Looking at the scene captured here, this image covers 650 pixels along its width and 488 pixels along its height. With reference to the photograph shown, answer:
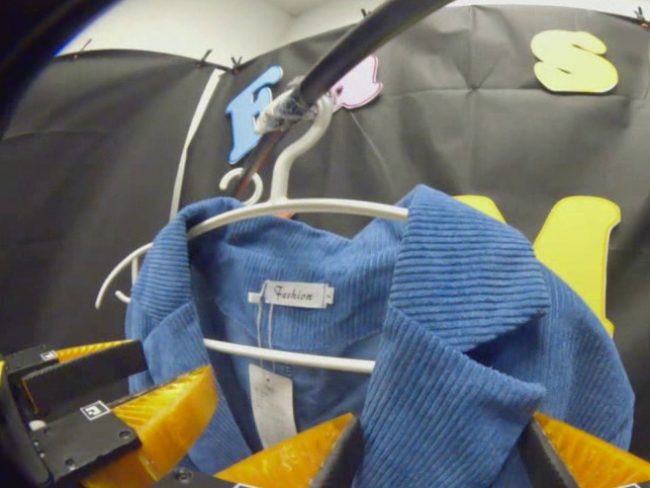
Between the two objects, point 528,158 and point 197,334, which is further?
point 528,158

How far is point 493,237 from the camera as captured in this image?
0.134 m

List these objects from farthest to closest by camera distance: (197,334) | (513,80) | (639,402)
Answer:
(513,80) → (639,402) → (197,334)

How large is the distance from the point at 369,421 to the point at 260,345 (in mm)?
108

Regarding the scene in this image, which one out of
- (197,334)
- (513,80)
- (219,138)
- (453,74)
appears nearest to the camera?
(197,334)

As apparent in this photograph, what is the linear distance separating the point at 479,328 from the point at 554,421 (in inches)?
2.38

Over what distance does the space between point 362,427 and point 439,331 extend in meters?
0.069

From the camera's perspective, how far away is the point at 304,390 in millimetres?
198

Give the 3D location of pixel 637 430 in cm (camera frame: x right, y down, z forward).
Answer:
(55.8, 39.6, 28.7)

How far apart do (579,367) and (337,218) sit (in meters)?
0.616

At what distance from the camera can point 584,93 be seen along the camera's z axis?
46.6 cm

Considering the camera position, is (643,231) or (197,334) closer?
(197,334)

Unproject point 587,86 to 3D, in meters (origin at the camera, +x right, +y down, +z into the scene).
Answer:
(0.513, -0.442, 0.462)

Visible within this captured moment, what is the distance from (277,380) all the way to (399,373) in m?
0.113

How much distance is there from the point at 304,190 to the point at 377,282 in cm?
60.6

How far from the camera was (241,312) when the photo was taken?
0.233 metres

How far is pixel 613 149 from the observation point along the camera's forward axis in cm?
41.9

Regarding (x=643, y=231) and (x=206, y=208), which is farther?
(x=643, y=231)

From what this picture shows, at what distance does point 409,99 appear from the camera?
675 mm

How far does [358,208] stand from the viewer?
185 mm

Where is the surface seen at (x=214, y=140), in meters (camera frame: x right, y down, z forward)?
(-0.406, -0.402, 1.022)

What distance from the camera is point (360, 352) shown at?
0.183m

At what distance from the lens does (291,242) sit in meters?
0.236
